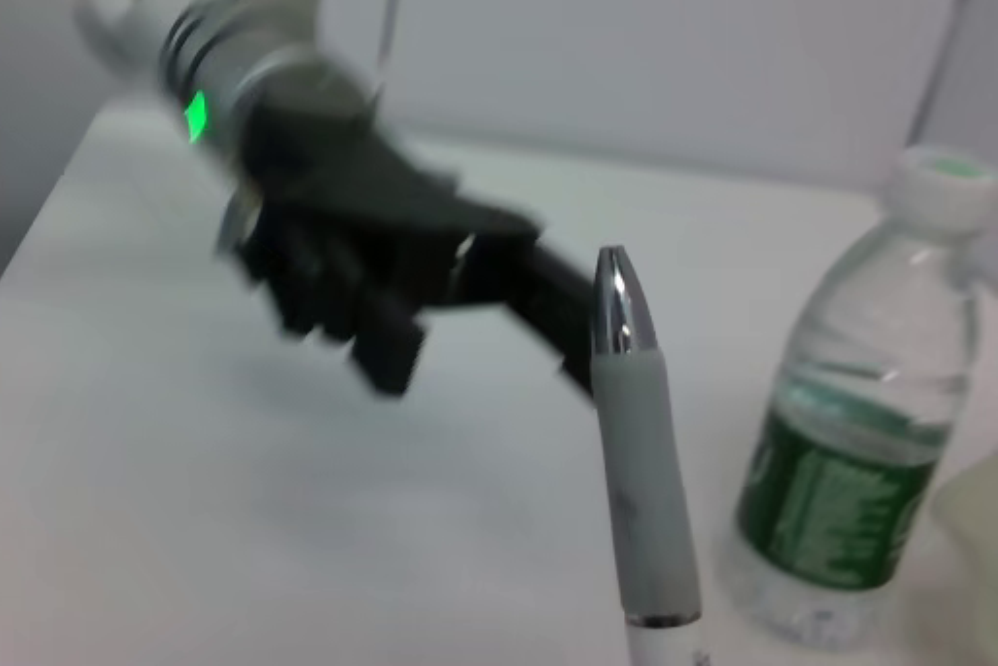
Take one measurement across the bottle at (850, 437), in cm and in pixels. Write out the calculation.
Physical size ≈ 18.6 cm
Edge pixels: (774, 633), (962, 153)
Size in pixels = √((962 - 774)² + (633 - 153)²) = 516 px
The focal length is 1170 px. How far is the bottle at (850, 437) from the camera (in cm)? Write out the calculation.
Distance = focal length × physical size / size in pixels = 1170 × 18.6 / 516 = 42.2 cm
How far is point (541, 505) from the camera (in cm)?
48.6
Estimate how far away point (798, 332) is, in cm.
41.5
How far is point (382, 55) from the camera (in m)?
0.859
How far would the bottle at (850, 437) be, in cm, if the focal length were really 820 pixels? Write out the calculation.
Distance = focal length × physical size / size in pixels = 820 × 18.6 / 516 = 29.6 cm
